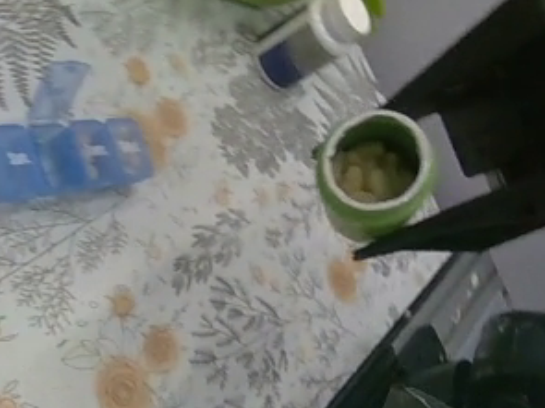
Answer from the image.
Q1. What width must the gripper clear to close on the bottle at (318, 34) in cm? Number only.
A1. 4.4

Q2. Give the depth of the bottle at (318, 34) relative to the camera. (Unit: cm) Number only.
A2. 55.7

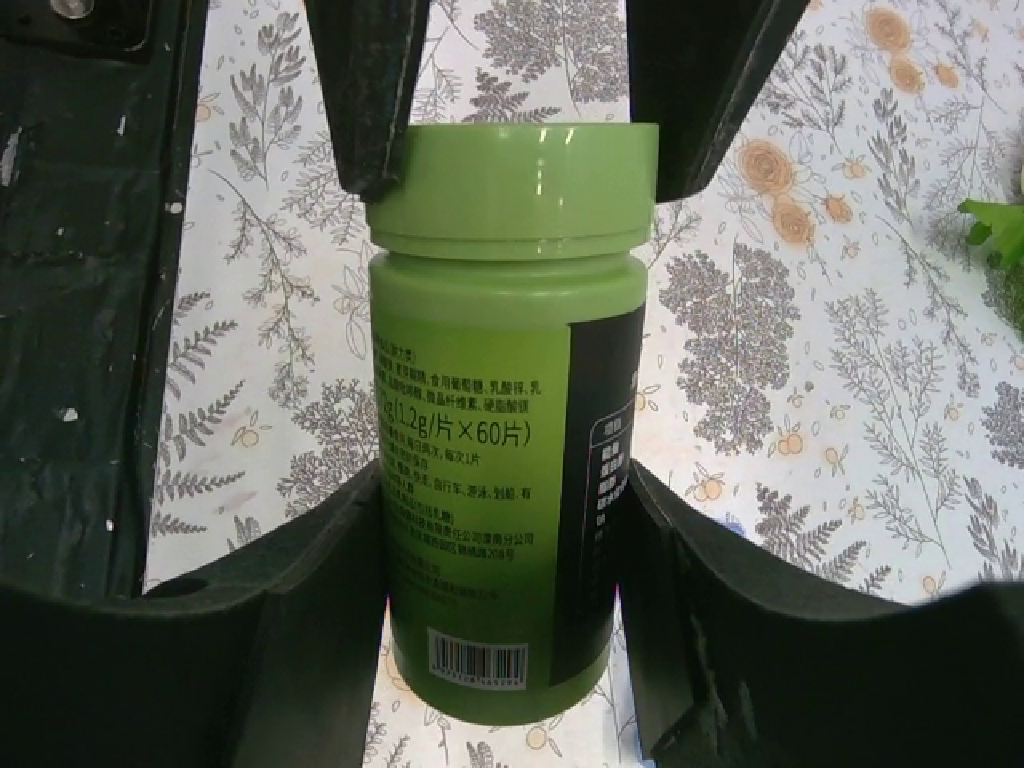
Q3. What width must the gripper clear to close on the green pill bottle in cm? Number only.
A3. 4.4

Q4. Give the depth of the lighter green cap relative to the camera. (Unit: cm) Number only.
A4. 8.6

